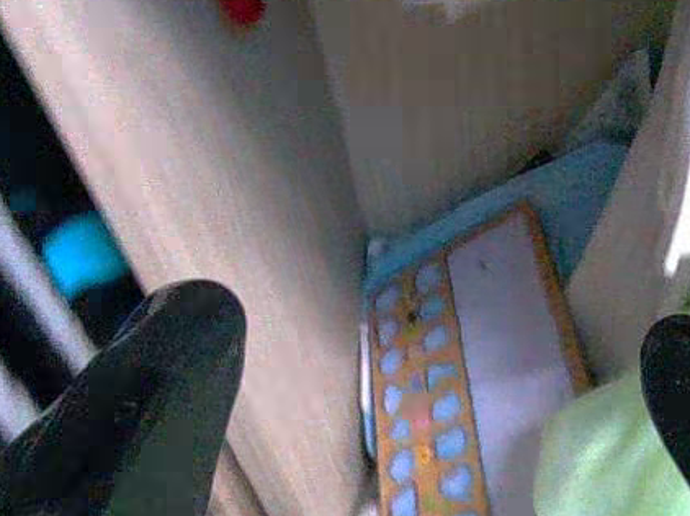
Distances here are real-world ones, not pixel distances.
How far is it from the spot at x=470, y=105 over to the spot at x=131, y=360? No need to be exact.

56 centimeters.

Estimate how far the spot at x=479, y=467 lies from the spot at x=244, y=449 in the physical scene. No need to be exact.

18 centimeters.

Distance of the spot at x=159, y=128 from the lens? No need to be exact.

33 centimeters.

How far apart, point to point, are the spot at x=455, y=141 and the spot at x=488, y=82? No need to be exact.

6 centimeters.

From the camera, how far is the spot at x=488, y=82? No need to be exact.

58 centimeters.

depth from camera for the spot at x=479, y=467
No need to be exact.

48 centimeters.

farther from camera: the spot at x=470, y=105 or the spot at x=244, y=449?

The spot at x=470, y=105.

